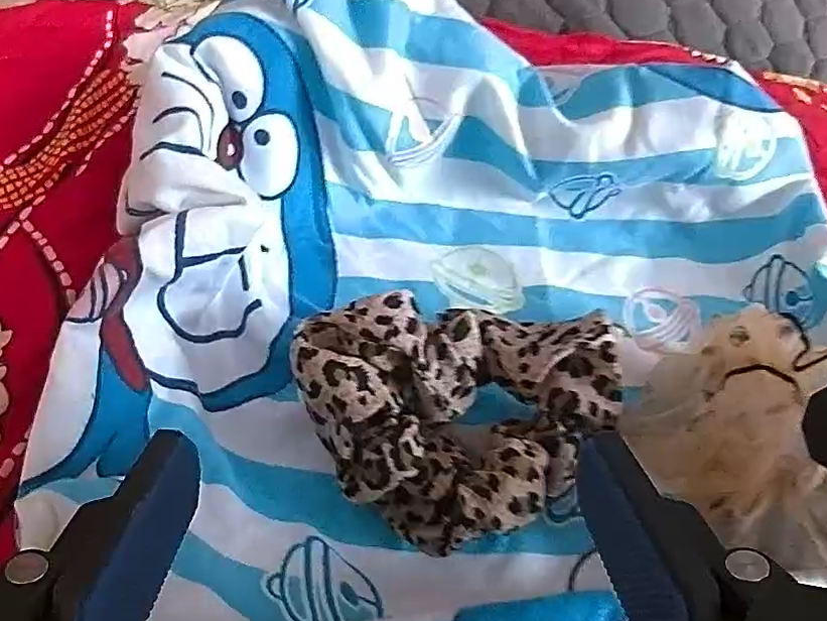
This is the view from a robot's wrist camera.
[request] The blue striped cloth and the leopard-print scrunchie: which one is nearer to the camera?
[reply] Between the blue striped cloth and the leopard-print scrunchie, the one closer to the camera is the leopard-print scrunchie.
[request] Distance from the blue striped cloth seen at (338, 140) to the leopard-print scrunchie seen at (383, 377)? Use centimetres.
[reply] distance from the leopard-print scrunchie seen at (383, 377) to the blue striped cloth seen at (338, 140) is roughly 11.4 cm
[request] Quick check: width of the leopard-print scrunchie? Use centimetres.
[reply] A grasp on the leopard-print scrunchie requires a jaw opening of about 8.6 cm.
